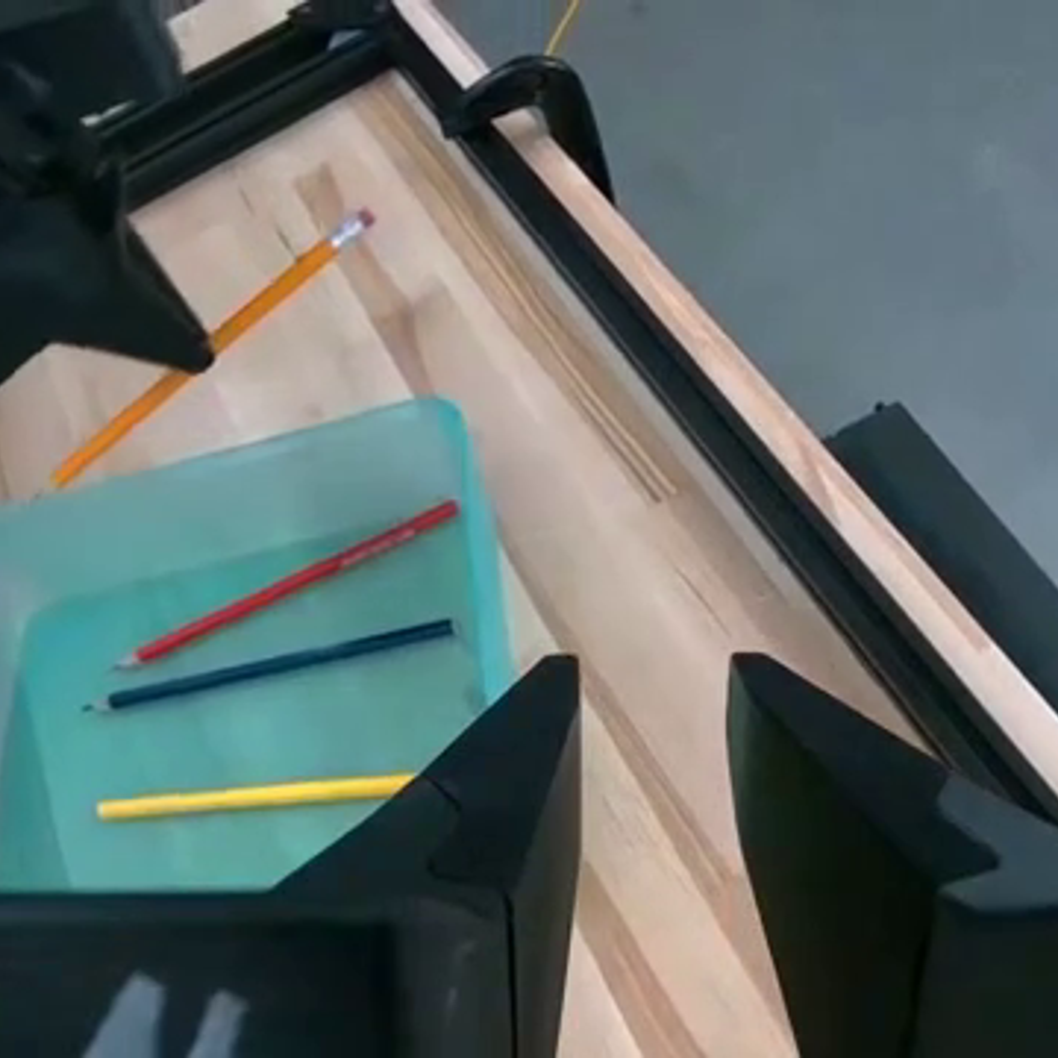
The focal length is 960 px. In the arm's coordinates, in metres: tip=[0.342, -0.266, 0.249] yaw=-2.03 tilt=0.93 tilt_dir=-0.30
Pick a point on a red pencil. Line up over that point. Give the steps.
Red pencil: at (401, 533)
Going straight down, the gripper lands at: (763, 980)
Offset right in the image ≈ -0.146 m
Offset up in the image ≈ 0.191 m
Image right, in the arm's axes = (cos(yaw), sin(yaw)) = (cos(-2.03), sin(-2.03)) = (-0.443, -0.896)
Image up, in the arm's axes = (-sin(yaw), cos(yaw)) = (0.896, -0.443)
Move = offset right * image right + offset up * image up = -0.146 * (-0.443, -0.896) + 0.191 * (0.896, -0.443) = (0.236, 0.046) m
Target = tip + move = (0.342, -0.266) + (0.236, 0.046) = (0.578, -0.220) m
Distance to move = sqrt(0.236^2 + 0.046^2) = 0.240 m
Lined up to begin with (within 0.02 m)? 0.240 >= 0.02, so no
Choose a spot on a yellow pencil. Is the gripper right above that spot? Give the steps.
Yellow pencil: at (315, 792)
Going straight down, the gripper lands at: (763, 980)
Offset right in the image ≈ -0.172 m
Offset up in the image ≈ 0.072 m
Image right, in the arm's axes = (cos(yaw), sin(yaw)) = (cos(-2.03), sin(-2.03)) = (-0.443, -0.896)
Image up, in the arm's axes = (-sin(yaw), cos(yaw)) = (0.896, -0.443)
Move = offset right * image right + offset up * image up = -0.172 * (-0.443, -0.896) + 0.072 * (0.896, -0.443) = (0.141, 0.122) m
Target = tip + move = (0.342, -0.266) + (0.141, 0.122) = (0.483, -0.144) m
Distance to move = sqrt(0.141^2 + 0.122^2) = 0.186 m
Lined up (within 0.02 m)? 0.186 >= 0.02, so no
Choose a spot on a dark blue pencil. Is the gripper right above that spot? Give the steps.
Dark blue pencil: at (433, 630)
Going straight down, the gripper lands at: (763, 980)
Offset right in the image ≈ -0.126 m
Offset up in the image ≈ 0.140 m
Image right, in the arm's axes = (cos(yaw), sin(yaw)) = (cos(-2.03), sin(-2.03)) = (-0.443, -0.896)
Image up, in the arm's axes = (-sin(yaw), cos(yaw)) = (0.896, -0.443)
Move = offset right * image right + offset up * image up = -0.126 * (-0.443, -0.896) + 0.140 * (0.896, -0.443) = (0.181, 0.051) m
Target = tip + move = (0.342, -0.266) + (0.181, 0.051) = (0.523, -0.215) m
Distance to move = sqrt(0.181^2 + 0.051^2) = 0.188 m
Lined up (within 0.02 m)? 0.188 >= 0.02, so no
